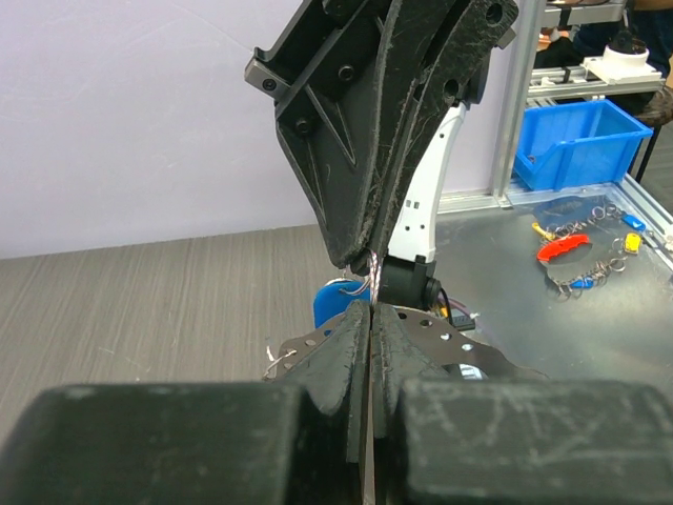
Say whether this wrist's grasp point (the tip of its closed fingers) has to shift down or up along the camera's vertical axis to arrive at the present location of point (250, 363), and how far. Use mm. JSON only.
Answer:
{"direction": "down", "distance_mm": 135}

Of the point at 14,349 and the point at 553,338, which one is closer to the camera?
the point at 553,338

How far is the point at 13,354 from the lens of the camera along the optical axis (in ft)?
2.275

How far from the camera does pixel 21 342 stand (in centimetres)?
70.8

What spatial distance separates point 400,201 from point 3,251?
952 mm

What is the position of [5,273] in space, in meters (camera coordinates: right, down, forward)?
(-0.569, 0.036, 0.831)

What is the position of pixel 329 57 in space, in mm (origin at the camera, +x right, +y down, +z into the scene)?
(-2, -78, 182)

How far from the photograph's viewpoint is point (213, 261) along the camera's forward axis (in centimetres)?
81.1

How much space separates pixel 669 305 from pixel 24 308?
1007 millimetres

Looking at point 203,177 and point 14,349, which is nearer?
point 14,349

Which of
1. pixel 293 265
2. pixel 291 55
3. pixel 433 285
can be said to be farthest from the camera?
pixel 293 265

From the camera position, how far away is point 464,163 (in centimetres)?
84.7

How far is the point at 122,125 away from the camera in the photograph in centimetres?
74.6

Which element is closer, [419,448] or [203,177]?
[419,448]

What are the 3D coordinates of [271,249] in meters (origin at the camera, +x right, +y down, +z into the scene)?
(-0.113, -0.004, 0.821)

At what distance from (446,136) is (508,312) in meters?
0.302

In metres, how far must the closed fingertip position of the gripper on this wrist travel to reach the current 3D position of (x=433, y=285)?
0.421

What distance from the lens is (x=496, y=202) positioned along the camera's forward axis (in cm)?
86.7

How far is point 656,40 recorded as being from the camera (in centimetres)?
124.5

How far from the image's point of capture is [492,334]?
25.20 inches

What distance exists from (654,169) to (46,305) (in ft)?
9.262

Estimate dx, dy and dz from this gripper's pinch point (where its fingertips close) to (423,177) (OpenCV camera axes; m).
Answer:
(0.092, -0.107, 0.382)

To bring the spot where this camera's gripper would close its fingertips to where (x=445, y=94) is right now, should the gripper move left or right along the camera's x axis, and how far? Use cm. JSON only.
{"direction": "right", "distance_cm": 3.3}

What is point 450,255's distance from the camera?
2.528ft

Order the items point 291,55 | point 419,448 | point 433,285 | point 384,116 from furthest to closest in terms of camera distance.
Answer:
point 433,285, point 291,55, point 384,116, point 419,448

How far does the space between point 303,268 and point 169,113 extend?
0.324 m

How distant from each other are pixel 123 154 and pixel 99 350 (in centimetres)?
31.8
